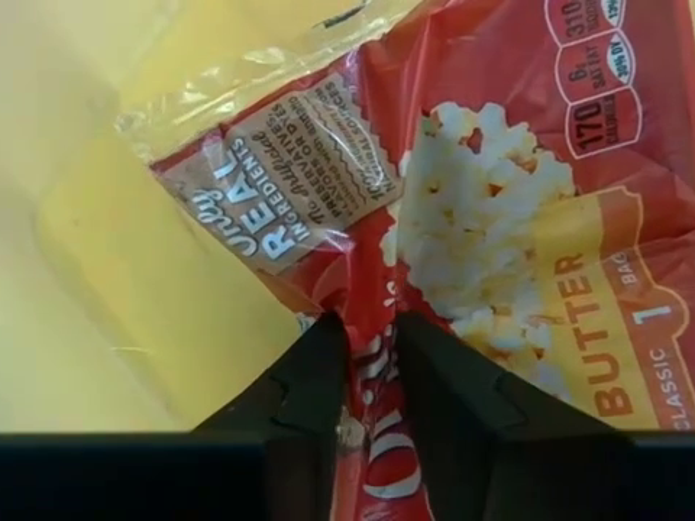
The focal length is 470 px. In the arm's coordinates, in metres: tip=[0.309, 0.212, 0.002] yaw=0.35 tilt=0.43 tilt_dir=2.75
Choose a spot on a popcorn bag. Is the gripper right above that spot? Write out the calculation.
Popcorn bag: at (374, 322)
Going straight down, the gripper lands at: (379, 336)
Error right in the image: about 0.002 m
Error up in the image: about 0.007 m
Image right, in the arm's axes = (cos(yaw), sin(yaw)) = (cos(0.35), sin(0.35)) = (0.939, 0.343)
Image up, in the arm's axes = (-sin(yaw), cos(yaw)) = (-0.343, 0.939)
Move = error right * image right + error up * image up = 0.002 * (0.939, 0.343) + 0.007 * (-0.343, 0.939) = (-0.001, 0.007) m
Target = tip + move = (0.309, 0.212) + (-0.001, 0.007) = (0.308, 0.219) m
Length of the move = sqrt((-0.001)^2 + 0.007^2) = 0.007 m
Lined up (within 0.02 m)? 0.007 < 0.02, so yes
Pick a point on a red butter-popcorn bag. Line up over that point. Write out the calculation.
Red butter-popcorn bag: at (526, 246)
Going straight down, the gripper lands at: (379, 336)
Error right in the image: about 0.030 m
Error up in the image: about 0.021 m
Image right, in the arm's axes = (cos(yaw), sin(yaw)) = (cos(0.35), sin(0.35)) = (0.939, 0.343)
Image up, in the arm's axes = (-sin(yaw), cos(yaw)) = (-0.343, 0.939)
Move = error right * image right + error up * image up = 0.030 * (0.939, 0.343) + 0.021 * (-0.343, 0.939) = (0.021, 0.030) m
Target = tip + move = (0.309, 0.212) + (0.021, 0.030) = (0.330, 0.242) m
Length of the move = sqrt(0.021^2 + 0.030^2) = 0.037 m
Lined up to begin with (within 0.02 m)? 0.037 >= 0.02, so no
